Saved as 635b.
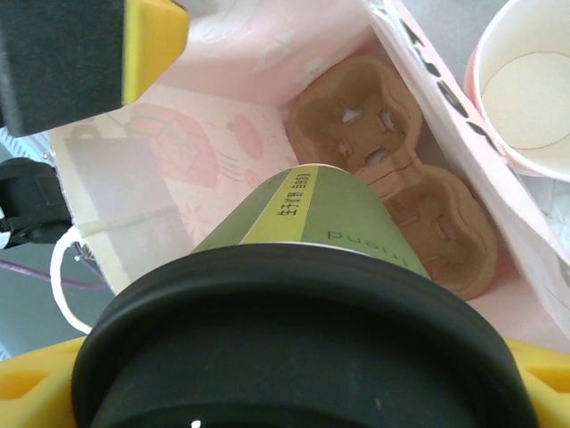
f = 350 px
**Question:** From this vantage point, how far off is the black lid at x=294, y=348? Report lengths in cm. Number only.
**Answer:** 5.2

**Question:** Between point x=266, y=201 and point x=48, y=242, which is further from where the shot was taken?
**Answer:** point x=48, y=242

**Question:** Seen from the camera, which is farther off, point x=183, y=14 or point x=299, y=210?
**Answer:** point x=183, y=14

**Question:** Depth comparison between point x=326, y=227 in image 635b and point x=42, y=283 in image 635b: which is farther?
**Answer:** point x=42, y=283 in image 635b

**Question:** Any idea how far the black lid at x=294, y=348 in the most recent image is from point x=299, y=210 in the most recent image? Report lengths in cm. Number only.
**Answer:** 4.1

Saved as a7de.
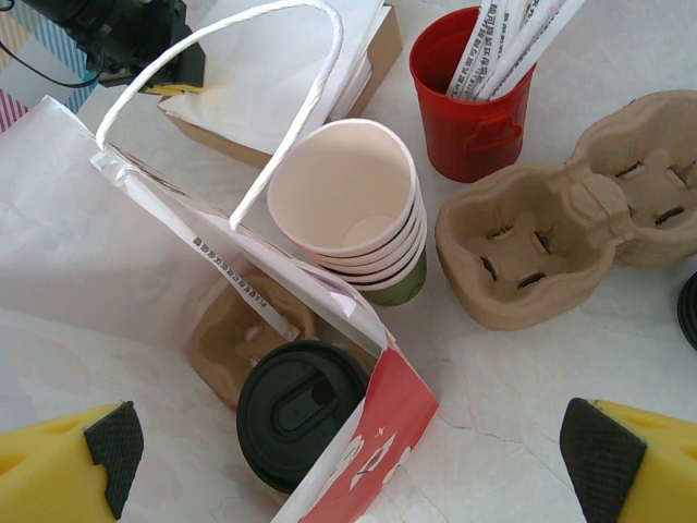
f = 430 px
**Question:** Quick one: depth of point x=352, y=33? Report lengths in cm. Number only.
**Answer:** 44.0

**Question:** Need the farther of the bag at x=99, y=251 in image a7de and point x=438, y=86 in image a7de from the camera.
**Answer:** point x=438, y=86 in image a7de

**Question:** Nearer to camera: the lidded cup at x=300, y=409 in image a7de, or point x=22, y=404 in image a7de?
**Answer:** point x=22, y=404 in image a7de

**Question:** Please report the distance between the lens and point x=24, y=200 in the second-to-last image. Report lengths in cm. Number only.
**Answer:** 34.3

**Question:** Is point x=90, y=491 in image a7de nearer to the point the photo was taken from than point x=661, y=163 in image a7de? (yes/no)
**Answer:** Yes

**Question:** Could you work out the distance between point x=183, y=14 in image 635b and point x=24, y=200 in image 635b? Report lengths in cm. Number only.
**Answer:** 31.5

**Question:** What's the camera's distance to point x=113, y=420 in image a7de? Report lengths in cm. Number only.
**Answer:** 8.4

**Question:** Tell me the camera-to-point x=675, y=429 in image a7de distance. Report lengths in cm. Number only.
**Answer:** 7.3

